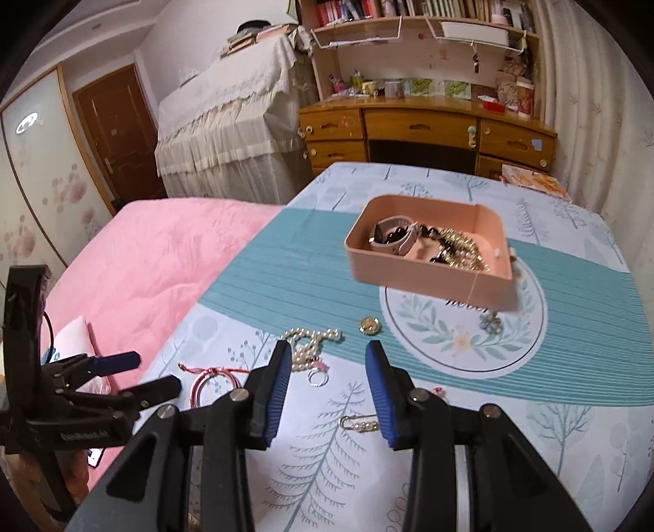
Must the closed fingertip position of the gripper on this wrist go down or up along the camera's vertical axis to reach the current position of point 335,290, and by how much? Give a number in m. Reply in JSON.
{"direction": "up", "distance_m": 0.026}

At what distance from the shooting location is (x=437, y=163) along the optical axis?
1.00 m

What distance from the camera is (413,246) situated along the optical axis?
0.916 feet

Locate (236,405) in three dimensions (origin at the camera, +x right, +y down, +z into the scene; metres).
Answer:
(-0.030, 0.041, 0.071)

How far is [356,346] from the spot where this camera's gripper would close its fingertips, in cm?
10.6

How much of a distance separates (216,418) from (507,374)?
0.753 feet

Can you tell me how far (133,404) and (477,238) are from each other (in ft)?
1.31

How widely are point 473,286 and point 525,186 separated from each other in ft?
2.11

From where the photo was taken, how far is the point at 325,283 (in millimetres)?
293

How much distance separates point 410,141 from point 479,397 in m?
1.04

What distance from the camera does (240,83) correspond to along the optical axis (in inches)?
40.63

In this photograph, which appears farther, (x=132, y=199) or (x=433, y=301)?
(x=132, y=199)

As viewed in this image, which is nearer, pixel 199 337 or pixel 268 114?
pixel 199 337

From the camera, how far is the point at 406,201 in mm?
315

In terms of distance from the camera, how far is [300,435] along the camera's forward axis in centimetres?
18.0

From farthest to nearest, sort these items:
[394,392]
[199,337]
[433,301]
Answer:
[199,337] → [433,301] → [394,392]

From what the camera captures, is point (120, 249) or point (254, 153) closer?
point (120, 249)

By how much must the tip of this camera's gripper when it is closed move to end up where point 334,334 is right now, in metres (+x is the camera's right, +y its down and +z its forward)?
(0.006, 0.014, 0.109)

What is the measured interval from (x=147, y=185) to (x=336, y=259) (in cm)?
326.6

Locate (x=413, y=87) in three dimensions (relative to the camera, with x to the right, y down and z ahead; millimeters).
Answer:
(502, -1131, 1069)

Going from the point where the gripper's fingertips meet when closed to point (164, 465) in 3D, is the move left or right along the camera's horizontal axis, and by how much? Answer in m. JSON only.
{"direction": "left", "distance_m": 0.046}

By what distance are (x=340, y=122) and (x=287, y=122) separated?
324 millimetres

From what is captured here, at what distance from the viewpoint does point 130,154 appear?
199.7cm

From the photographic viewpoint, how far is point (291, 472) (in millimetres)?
157

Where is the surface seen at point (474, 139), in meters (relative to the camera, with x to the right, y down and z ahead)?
(0.580, -0.563, 0.746)

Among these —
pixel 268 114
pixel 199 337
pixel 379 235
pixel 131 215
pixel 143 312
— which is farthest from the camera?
pixel 131 215

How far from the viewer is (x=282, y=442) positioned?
17.6cm
